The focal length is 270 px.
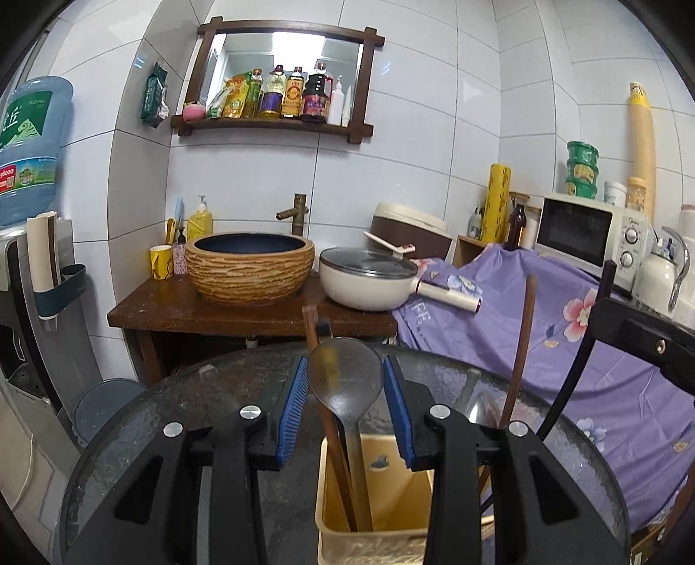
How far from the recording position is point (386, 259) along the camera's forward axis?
78.1 cm

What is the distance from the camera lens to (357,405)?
106mm

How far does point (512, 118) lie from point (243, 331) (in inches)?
58.00

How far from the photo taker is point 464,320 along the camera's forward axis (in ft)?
2.21

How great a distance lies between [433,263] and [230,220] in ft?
2.49

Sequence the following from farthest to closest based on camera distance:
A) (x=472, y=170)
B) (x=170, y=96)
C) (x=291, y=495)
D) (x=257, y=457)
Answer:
(x=472, y=170)
(x=170, y=96)
(x=291, y=495)
(x=257, y=457)

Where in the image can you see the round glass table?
(173, 412)

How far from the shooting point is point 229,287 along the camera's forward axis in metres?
0.60

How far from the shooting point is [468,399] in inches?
16.30

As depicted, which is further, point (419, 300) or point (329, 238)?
point (329, 238)

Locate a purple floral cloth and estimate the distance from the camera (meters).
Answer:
(564, 326), 0.580 meters

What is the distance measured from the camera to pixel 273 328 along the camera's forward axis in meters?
0.61

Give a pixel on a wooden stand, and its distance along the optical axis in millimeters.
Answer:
(216, 313), 603 millimeters

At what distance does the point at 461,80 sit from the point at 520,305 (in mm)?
1080

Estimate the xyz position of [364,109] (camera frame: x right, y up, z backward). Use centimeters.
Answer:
(6.9, 71.6, -85.5)

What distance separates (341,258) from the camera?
0.74 m

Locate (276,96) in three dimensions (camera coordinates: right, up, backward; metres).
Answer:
(-0.246, 0.689, -0.718)

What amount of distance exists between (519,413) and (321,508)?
43.3 cm

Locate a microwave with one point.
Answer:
[586,234]

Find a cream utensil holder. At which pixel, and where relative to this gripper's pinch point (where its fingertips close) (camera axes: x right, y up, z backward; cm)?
(378, 517), offset (2.8, -16.7, -4.5)

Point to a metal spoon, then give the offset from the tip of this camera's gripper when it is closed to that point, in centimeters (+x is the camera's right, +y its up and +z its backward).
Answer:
[345, 373], offset (-0.1, -0.1, 1.5)

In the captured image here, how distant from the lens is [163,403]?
12.19 inches

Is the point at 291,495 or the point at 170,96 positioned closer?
the point at 291,495
